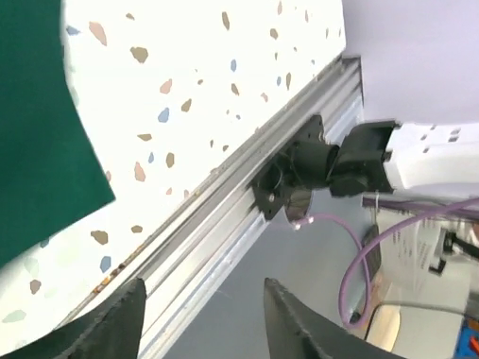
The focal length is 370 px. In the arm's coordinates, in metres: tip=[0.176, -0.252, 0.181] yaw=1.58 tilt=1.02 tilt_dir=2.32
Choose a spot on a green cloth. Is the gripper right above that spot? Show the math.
Green cloth: at (9, 172)
Going straight down, the gripper lands at: (19, 219)
Offset right in the image ≈ -0.003 m
Offset up in the image ≈ 0.033 m
Image right, in the arm's axes = (cos(yaw), sin(yaw)) = (cos(1.58), sin(1.58)) = (-0.009, 1.000)
Image up, in the arm's axes = (-sin(yaw), cos(yaw)) = (-1.000, -0.009)
Move = offset right × image right + offset up × image up = -0.003 × (-0.009, 1.000) + 0.033 × (-1.000, -0.009) = (-0.033, -0.003) m
Goal = tip + move = (0.176, -0.252) + (-0.033, -0.003) = (0.143, -0.255) m
Distance to move = √((-0.033)² + (-0.003)²) = 0.033 m
Lined up (within 0.02 m)? 0.033 ≥ 0.02, so no
